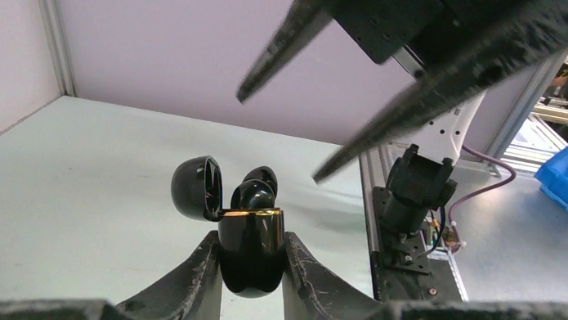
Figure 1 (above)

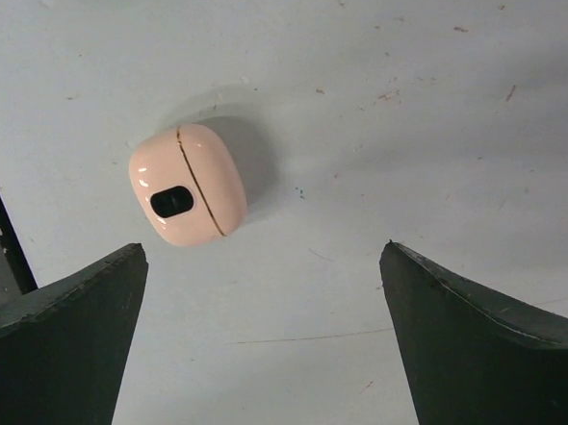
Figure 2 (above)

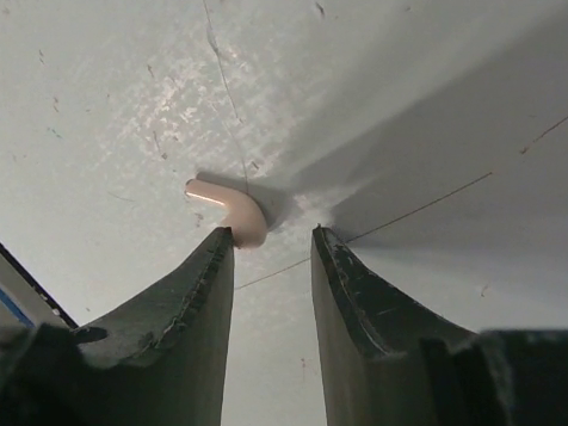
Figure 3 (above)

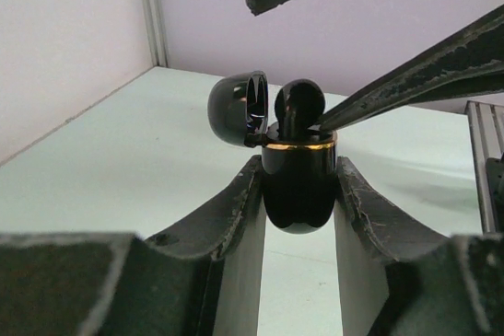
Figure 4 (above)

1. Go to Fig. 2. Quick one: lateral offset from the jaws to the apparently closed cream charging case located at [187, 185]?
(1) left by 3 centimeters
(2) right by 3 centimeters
(1)
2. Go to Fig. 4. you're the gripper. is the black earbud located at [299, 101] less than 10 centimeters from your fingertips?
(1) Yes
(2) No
(1)
